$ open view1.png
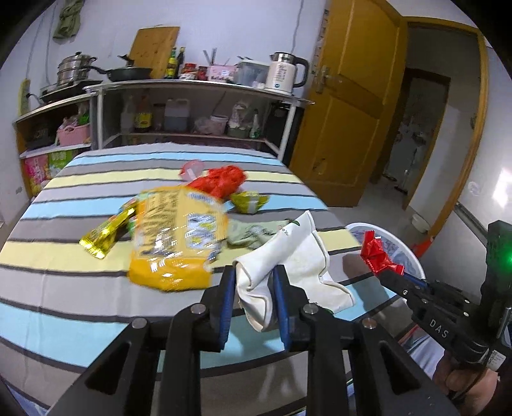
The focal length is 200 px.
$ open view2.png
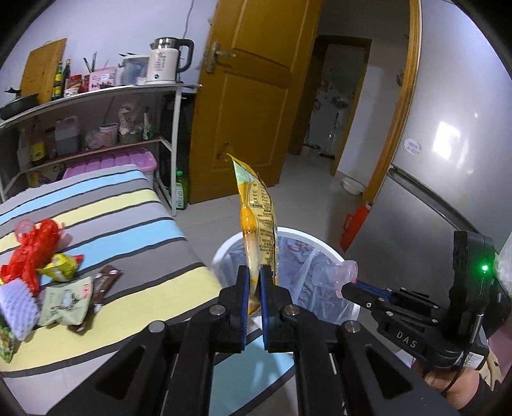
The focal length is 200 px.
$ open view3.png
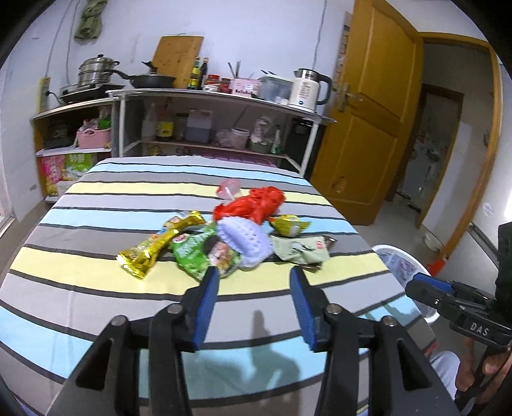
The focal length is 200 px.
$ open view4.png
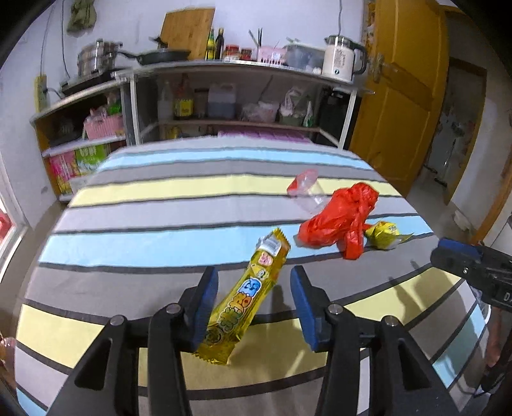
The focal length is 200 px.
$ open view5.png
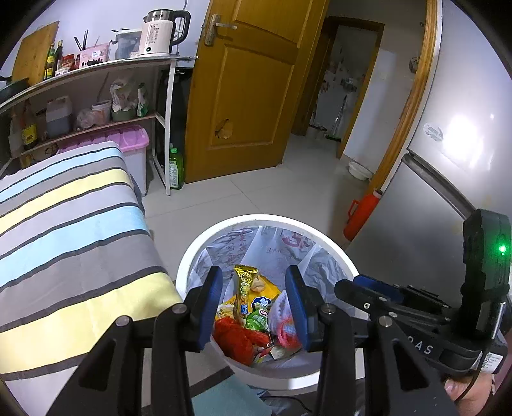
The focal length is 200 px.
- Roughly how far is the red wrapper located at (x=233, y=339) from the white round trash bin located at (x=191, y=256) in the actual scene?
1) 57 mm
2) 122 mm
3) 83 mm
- 2
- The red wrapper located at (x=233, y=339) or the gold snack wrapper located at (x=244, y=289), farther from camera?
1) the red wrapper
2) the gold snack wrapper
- 2
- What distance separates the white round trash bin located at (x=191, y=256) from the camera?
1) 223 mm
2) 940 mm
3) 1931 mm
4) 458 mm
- 1
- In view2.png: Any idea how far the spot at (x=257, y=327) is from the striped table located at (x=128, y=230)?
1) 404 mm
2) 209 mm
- 2
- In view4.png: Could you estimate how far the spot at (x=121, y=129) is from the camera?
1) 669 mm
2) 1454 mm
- 1
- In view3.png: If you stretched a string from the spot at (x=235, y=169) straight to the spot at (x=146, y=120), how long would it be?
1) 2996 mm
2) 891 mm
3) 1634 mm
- 2
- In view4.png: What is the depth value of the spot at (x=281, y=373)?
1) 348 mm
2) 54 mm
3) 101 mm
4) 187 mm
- 3
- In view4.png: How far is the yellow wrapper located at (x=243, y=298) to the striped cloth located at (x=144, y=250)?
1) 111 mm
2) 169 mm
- 1
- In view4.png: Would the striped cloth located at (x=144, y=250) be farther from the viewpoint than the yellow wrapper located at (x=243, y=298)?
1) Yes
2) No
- 1
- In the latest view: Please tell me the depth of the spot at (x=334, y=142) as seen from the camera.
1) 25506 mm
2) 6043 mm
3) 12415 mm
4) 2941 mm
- 4
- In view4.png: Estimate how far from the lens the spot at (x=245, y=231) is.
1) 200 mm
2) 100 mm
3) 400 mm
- 1
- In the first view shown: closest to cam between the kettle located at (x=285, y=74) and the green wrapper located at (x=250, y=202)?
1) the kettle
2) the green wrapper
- 2
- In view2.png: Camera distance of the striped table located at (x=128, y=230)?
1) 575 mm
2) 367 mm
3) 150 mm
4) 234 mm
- 4
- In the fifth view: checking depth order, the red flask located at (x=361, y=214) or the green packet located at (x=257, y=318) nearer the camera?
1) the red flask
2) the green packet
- 2
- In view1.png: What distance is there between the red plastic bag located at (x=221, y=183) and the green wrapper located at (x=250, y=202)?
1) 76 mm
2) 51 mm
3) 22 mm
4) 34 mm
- 2
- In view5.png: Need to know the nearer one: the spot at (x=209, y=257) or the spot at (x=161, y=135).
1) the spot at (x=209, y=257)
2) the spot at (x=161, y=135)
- 1
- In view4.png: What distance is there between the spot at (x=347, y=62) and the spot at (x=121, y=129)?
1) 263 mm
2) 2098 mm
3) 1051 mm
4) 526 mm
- 3
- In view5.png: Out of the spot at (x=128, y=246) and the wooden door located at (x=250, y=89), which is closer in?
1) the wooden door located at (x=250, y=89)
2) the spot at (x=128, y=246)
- 2
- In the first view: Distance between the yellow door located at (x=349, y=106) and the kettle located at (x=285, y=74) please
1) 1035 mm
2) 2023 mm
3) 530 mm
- 3
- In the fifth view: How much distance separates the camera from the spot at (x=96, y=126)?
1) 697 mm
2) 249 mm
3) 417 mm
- 1
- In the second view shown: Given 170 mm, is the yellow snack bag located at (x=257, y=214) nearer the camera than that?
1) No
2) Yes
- 2
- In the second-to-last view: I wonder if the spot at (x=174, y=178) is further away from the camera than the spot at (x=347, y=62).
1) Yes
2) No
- 2
